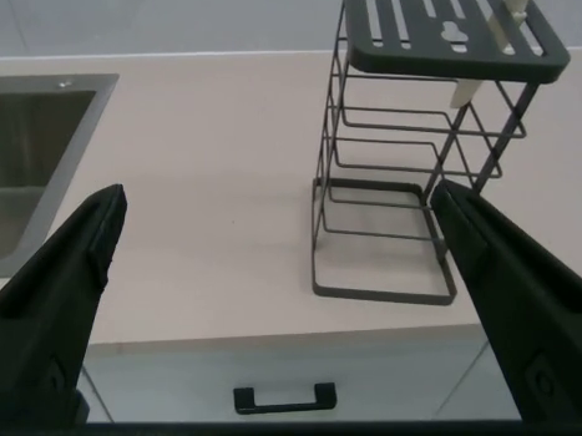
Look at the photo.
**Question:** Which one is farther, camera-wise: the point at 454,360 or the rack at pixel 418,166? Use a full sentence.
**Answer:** For the point at 454,360 versus the rack at pixel 418,166, the deeper object is the rack at pixel 418,166.

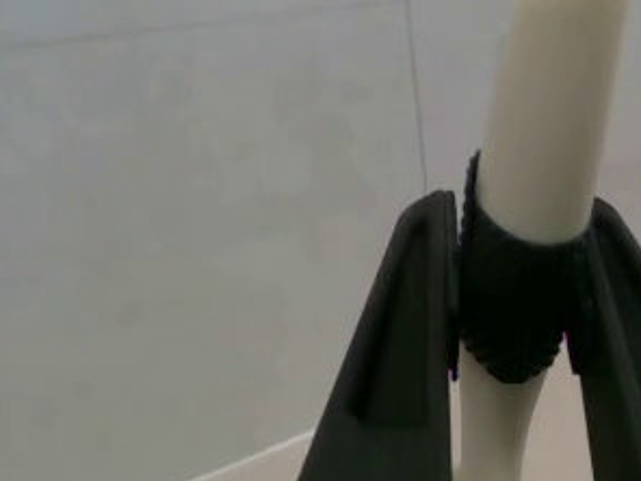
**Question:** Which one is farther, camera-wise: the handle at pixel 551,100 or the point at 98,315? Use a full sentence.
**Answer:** For the handle at pixel 551,100 versus the point at 98,315, the deeper object is the point at 98,315.

